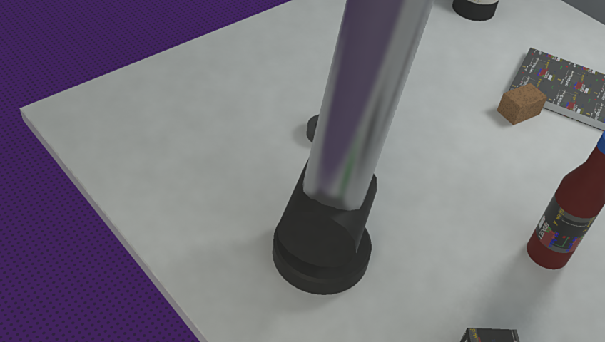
the box @ (521, 103), width
a: 0.055 m b: 0.032 m
Answer: a: 0.055 m
The length of the box @ (521, 103) is what?
a: 0.079 m b: 0.157 m c: 0.111 m d: 0.056 m
Answer: a: 0.079 m
Give me the depth of the box @ (521, 103).
a: 1.129 m b: 0.591 m c: 2.159 m
Answer: a: 1.129 m
